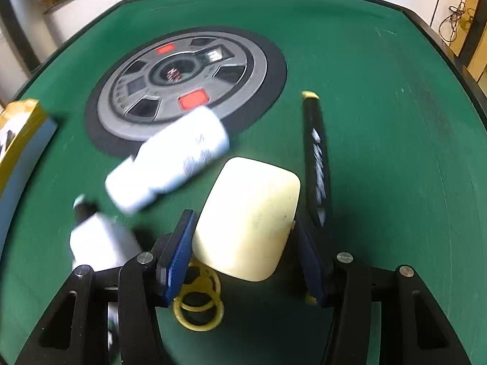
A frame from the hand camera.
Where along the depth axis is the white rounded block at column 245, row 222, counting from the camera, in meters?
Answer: 0.106
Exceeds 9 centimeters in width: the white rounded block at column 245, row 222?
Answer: no
